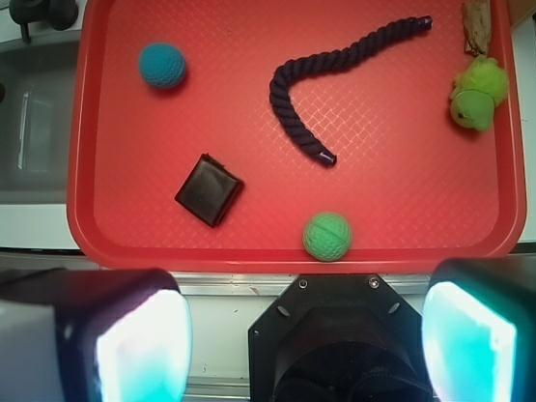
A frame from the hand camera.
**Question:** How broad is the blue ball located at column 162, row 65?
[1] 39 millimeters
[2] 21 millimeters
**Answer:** 1

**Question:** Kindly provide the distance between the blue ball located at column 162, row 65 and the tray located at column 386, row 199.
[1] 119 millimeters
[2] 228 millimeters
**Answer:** 2

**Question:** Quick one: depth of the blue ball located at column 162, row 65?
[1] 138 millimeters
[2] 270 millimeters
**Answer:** 2

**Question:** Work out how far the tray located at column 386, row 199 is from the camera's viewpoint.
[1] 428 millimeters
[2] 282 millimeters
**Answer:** 2

